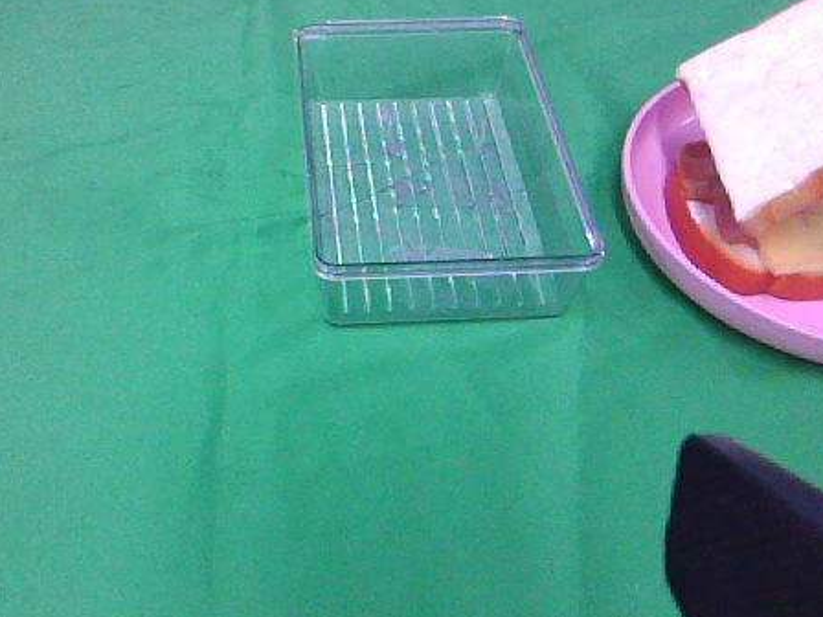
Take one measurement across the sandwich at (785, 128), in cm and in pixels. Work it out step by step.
Real size ~ 14.3 cm
Opposite edges: (785, 10), (785, 296)
Size in the image = 296 - 10 = 286 px
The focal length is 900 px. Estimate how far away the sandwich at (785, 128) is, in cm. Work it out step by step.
Distance from the camera = focal length * real size / size in the image = 900 * 14.3 / 286 = 45.0 cm
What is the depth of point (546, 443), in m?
0.403
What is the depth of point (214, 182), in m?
0.508
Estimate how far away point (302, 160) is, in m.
0.522
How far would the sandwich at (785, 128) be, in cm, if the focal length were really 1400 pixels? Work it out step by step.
Distance from the camera = focal length * real size / size in the image = 1400 * 14.3 / 286 = 70.0 cm
